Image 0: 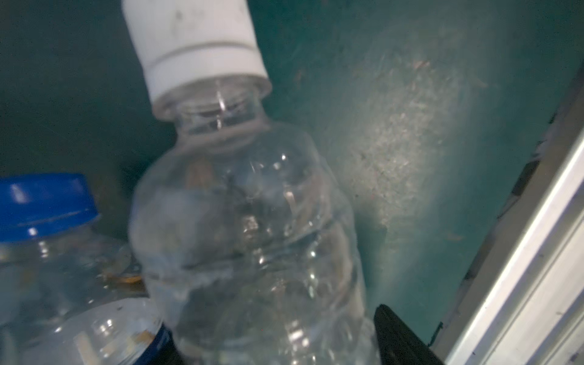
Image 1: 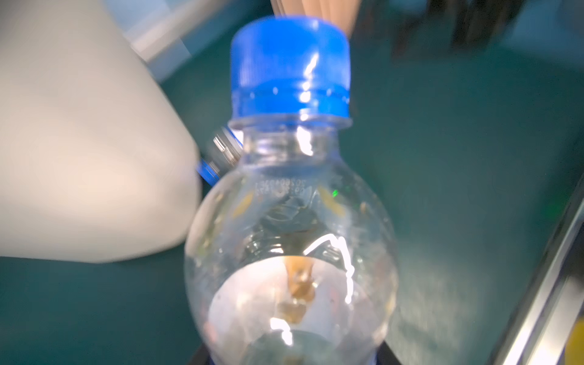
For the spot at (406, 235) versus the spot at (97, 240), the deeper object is the spot at (406, 235).
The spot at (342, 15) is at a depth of 13.9 inches.
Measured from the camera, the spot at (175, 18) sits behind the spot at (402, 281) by 4.5 inches.
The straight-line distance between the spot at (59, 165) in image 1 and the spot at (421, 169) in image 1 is 15.7 inches.
